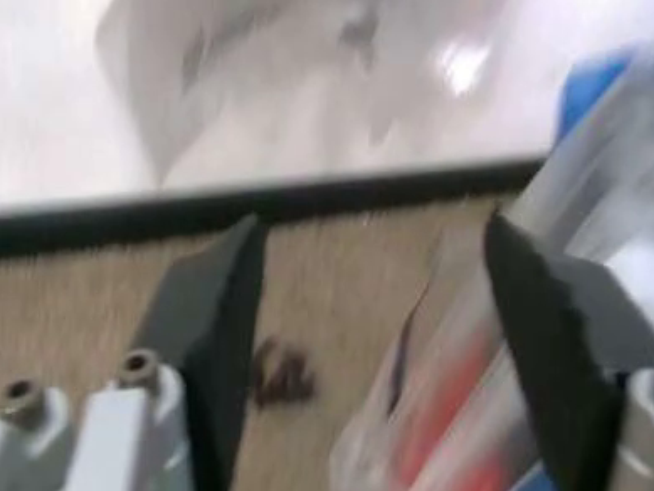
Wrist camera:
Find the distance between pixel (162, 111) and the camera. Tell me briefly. Approximately 31.1 centimeters.
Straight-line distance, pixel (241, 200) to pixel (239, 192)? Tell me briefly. It's about 1.0 centimeters.
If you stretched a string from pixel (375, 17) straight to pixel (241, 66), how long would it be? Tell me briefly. About 13.9 centimeters.
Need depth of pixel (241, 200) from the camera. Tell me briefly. 59.1 centimeters from the camera.
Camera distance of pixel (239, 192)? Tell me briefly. Maybe 58.4 centimeters.
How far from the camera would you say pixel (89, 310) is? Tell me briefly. 53.0 centimeters.
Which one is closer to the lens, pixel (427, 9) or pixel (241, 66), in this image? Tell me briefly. Going with pixel (241, 66).
